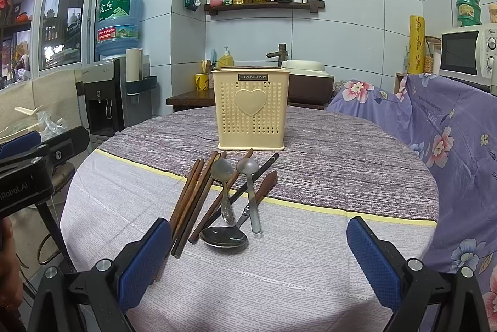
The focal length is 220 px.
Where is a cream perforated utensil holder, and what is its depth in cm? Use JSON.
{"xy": [250, 98], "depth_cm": 38.4}
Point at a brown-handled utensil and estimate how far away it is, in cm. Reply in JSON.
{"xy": [219, 237], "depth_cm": 19.9}
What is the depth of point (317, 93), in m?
0.868
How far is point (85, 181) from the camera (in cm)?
30.0
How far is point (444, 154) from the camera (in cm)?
52.7
